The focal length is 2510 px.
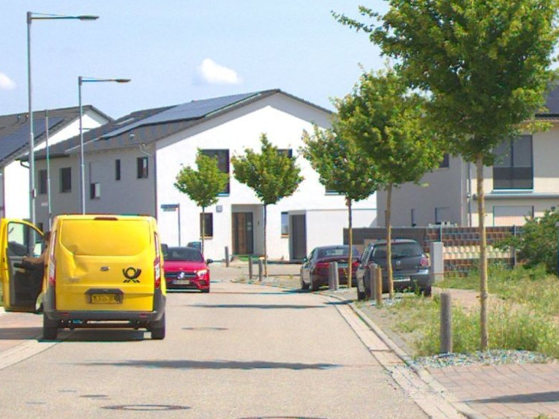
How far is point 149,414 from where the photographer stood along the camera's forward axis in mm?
22700

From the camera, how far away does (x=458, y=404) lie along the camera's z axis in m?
24.5

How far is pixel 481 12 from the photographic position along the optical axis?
1236 inches

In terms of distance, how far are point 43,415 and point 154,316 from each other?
1718 cm

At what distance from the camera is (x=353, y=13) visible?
31.9 meters

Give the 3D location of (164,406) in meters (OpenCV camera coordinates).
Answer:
(-1.10, 1.87, 23.92)

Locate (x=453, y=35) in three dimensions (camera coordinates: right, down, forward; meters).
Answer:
(2.18, -2.16, 31.40)

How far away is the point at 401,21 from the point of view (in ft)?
106

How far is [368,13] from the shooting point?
3205 centimetres

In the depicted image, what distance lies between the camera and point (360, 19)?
3206 cm

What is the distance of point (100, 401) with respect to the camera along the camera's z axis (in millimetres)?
24624

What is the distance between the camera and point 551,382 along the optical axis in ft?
89.2

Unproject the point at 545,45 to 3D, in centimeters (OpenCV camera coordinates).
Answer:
(334, -204, 3144)
